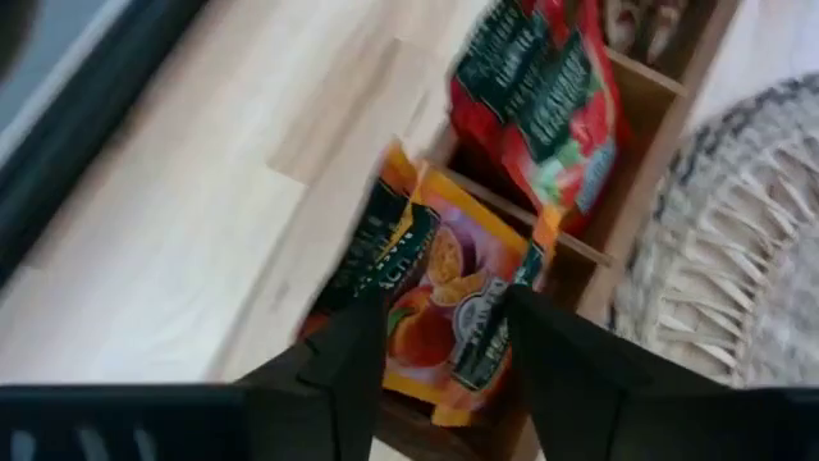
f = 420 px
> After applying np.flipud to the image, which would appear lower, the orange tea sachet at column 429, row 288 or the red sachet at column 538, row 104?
The red sachet
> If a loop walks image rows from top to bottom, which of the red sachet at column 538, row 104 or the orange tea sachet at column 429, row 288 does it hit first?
The red sachet
